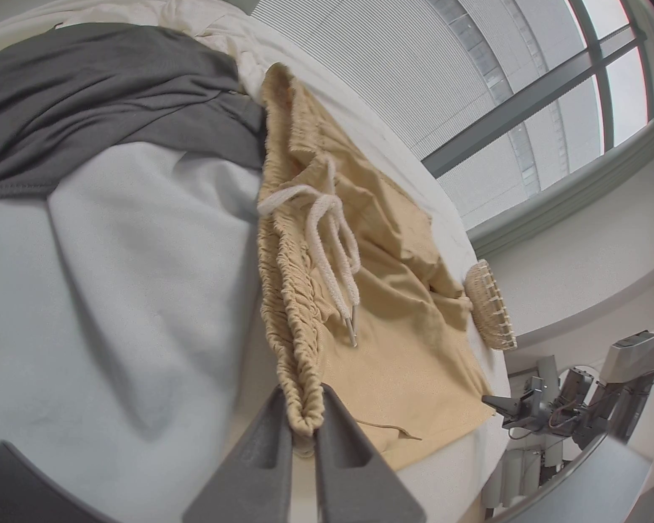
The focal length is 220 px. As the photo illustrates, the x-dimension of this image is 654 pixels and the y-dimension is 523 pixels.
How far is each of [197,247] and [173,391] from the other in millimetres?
69

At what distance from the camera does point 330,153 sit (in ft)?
0.53

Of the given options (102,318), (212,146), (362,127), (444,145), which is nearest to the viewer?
(102,318)

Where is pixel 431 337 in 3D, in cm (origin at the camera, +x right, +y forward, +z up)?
(11.9, 22.6, -8.4)

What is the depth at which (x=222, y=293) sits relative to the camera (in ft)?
0.34

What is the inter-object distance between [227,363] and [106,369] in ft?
0.19

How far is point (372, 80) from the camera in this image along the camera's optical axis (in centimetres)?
94.9

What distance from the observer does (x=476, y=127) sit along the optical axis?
1113mm

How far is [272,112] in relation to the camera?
17.1 cm

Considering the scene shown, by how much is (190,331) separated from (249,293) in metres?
0.04

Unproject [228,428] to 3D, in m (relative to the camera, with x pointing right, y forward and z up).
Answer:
(-0.048, 0.085, -0.085)

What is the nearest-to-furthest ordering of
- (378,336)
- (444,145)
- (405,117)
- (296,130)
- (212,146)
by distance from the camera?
(212,146) < (296,130) < (378,336) < (405,117) < (444,145)

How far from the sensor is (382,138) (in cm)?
64.0

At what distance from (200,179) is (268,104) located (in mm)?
118

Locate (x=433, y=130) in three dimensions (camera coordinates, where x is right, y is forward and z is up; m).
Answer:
(0.685, 1.196, 0.820)

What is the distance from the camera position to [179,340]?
0.08 m

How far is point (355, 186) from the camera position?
6.57 inches

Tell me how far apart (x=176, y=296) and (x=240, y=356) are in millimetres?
48

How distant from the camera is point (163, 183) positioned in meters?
0.08

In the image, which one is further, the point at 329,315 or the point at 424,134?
the point at 424,134

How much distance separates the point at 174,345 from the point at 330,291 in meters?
0.09

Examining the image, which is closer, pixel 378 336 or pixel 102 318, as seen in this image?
pixel 102 318

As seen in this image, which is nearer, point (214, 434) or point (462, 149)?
point (214, 434)
